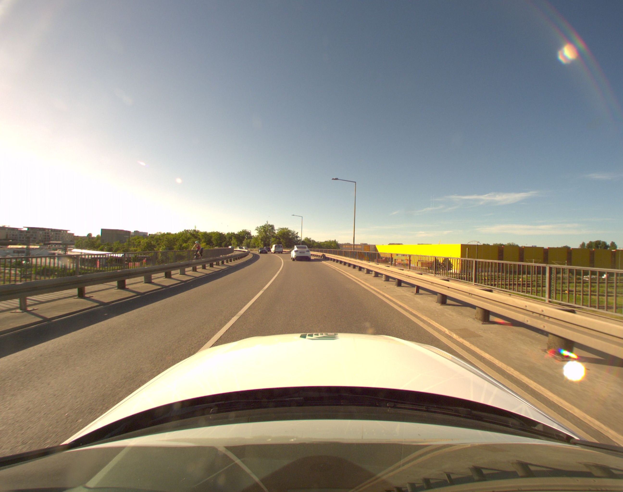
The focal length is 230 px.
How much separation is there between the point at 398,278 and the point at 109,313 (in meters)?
8.30

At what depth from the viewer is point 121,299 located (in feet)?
22.5

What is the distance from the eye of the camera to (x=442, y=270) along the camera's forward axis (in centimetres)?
1020

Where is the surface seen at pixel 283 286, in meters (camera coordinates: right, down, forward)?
(-1.25, 1.58, 8.99)

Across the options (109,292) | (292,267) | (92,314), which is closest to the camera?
(92,314)

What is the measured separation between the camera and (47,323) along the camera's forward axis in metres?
4.74

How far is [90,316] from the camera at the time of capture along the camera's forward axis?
17.2ft

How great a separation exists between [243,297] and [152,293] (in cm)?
323

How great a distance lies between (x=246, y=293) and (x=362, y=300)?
12.2 ft

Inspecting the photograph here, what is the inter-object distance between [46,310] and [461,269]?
12319 mm

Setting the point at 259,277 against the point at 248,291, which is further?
the point at 259,277

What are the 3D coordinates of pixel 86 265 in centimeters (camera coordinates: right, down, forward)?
(-928, 83, 942)

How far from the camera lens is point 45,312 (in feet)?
17.2

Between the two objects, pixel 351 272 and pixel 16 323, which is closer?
pixel 16 323

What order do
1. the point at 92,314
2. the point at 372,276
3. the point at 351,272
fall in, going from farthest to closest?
the point at 351,272, the point at 372,276, the point at 92,314

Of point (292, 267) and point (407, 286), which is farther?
point (292, 267)

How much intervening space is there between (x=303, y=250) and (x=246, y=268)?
7.93 metres

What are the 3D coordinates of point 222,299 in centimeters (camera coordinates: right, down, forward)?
(-271, 158, 677)

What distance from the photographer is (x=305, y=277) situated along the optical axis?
11.4 meters

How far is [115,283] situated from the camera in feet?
28.8

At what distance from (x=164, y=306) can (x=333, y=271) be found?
30.2 ft

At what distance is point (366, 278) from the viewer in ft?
34.4

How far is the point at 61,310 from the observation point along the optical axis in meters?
5.46
